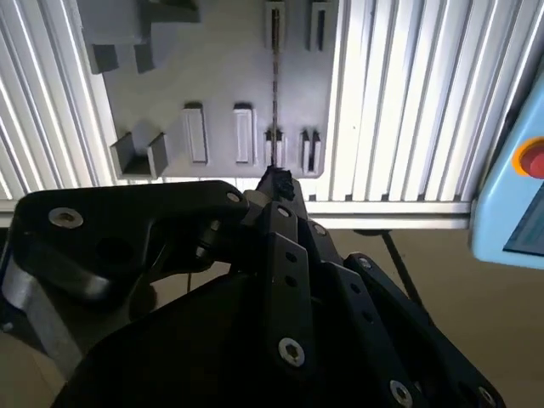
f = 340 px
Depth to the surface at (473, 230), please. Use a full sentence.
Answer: The estimated depth of the surface at (473, 230) from the camera is 36.0 centimeters.
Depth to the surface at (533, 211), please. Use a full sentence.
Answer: The estimated depth of the surface at (533, 211) from the camera is 33.8 centimeters.
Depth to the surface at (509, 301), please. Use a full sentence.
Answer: The estimated depth of the surface at (509, 301) from the camera is 148.0 centimeters.
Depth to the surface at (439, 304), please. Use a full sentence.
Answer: The estimated depth of the surface at (439, 304) from the camera is 149.4 centimeters.
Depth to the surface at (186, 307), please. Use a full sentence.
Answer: The estimated depth of the surface at (186, 307) from the camera is 7.0 centimeters.
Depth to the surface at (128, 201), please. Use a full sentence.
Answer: The estimated depth of the surface at (128, 201) from the camera is 8.5 centimeters.
